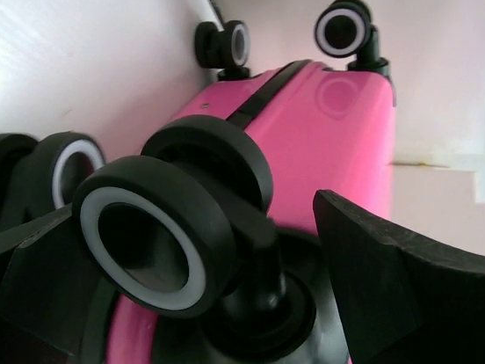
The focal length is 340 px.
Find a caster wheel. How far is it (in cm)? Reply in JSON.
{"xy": [155, 231], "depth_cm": 9.9}
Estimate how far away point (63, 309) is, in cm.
10.7
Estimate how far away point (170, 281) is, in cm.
10.4
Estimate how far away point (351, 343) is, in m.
0.11
